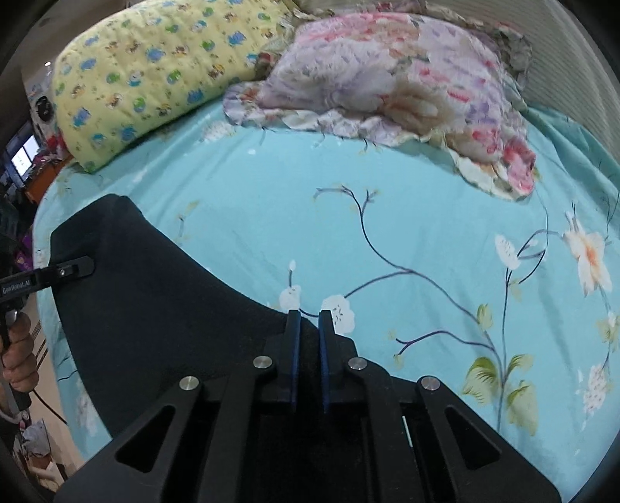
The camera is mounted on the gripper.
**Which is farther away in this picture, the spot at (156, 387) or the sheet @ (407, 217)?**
the sheet @ (407, 217)

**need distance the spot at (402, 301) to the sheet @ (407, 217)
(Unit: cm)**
7.5 cm

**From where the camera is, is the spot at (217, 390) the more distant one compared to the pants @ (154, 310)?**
no

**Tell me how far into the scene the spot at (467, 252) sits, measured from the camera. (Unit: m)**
0.160 m

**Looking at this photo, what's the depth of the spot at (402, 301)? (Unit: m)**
0.149 m

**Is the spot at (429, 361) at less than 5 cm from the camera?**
no

